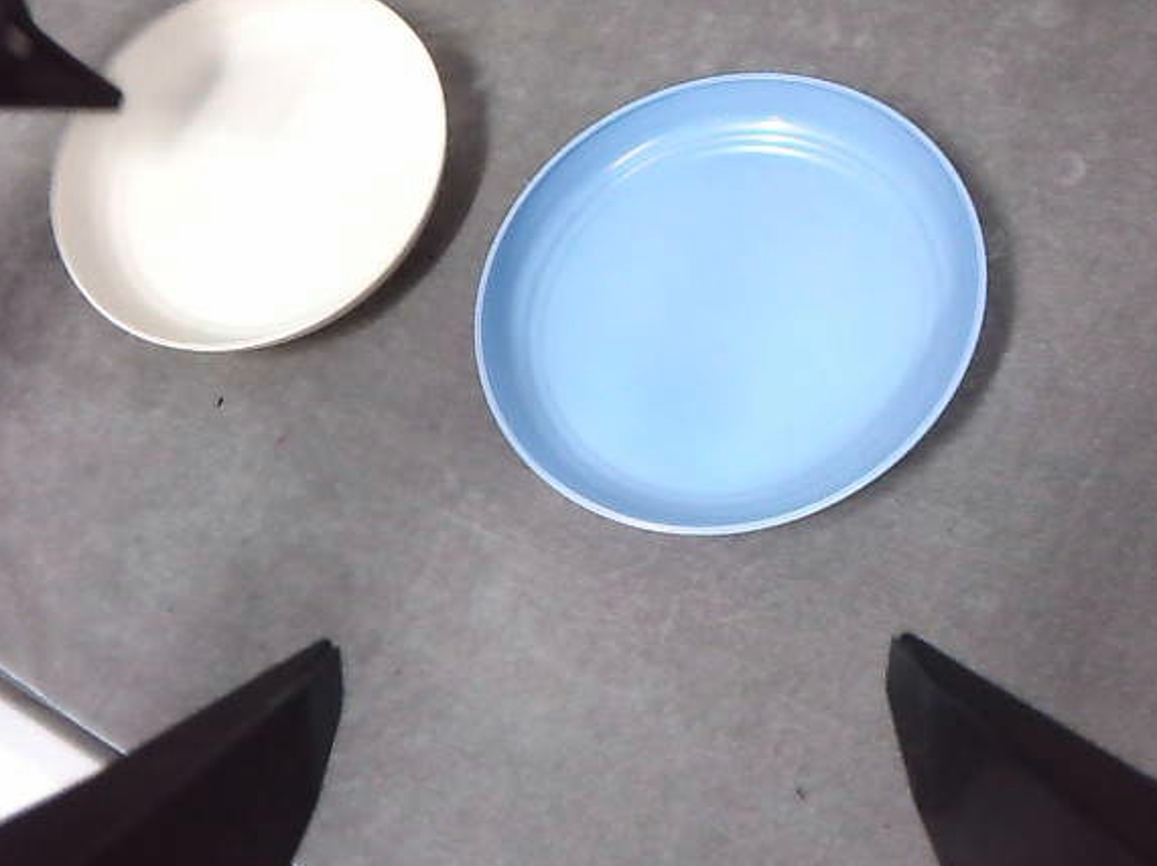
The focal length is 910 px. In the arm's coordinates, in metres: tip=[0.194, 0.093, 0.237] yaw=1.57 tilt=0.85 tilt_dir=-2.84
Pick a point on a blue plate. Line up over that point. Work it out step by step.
Blue plate: at (731, 297)
Where the gripper would land: (817, 788)
Offset right in the picture ≈ -0.016 m
Offset up in the picture ≈ 0.190 m
Picture right, in the arm's axes = (cos(yaw), sin(yaw)) = (cos(1.57), sin(1.57)) = (0.001, 1.000)
Picture up, in the arm's axes = (-sin(yaw), cos(yaw)) = (-1.000, 0.001)
Move = offset right · picture right + offset up · picture up = -0.016 · (0.001, 1.000) + 0.190 · (-1.000, 0.001) = (-0.190, -0.016) m
New position = tip + move = (0.194, 0.093) + (-0.190, -0.016) = (0.004, 0.077) m
Length of the move = √((-0.190)² + (-0.016)²) = 0.191 m
Already lined up (within 0.02 m)? 0.191 ≥ 0.02, so no
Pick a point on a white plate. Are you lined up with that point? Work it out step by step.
White plate: at (254, 157)
Where the gripper would land: (817, 788)
Offset right in the picture ≈ -0.259 m
Offset up in the picture ≈ 0.312 m
Picture right, in the arm's axes = (cos(yaw), sin(yaw)) = (cos(1.57), sin(1.57)) = (0.001, 1.000)
Picture up, in the arm's axes = (-sin(yaw), cos(yaw)) = (-1.000, 0.001)
Move = offset right · picture right + offset up · picture up = -0.259 · (0.001, 1.000) + 0.312 · (-1.000, 0.001) = (-0.312, -0.259) m
New position = tip + move = (0.194, 0.093) + (-0.312, -0.259) = (-0.118, -0.166) m
Length of the move = √((-0.312)² + (-0.259)²) = 0.405 m
Lined up (within 0.02 m)? 0.405 ≥ 0.02, so no
